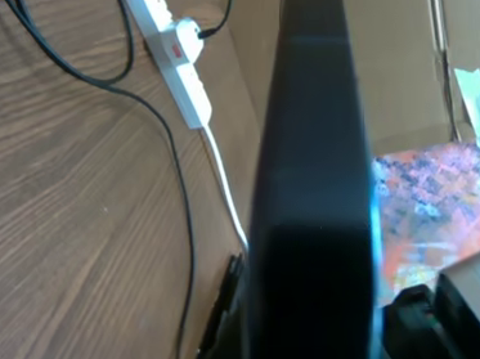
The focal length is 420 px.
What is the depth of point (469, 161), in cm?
98.3
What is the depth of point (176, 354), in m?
0.46
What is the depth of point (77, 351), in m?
0.33
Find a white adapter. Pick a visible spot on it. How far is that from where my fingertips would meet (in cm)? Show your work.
Where the fingertips would meet: at (277, 296), depth ~ 9.5 cm
White adapter: at (175, 45), depth ~ 52.6 cm
Forward = object depth - fingertip depth = 52.6 - 9.5 = 43.1 cm
Right of the fingertips ~ -13.3 cm
Down from the fingertips ~ -16.3 cm
Distance = sqrt(forward**2 + right**2 + down**2) = sqrt(43.1**2 + (-13.3)**2 + (-16.3)**2) = 48.0 cm
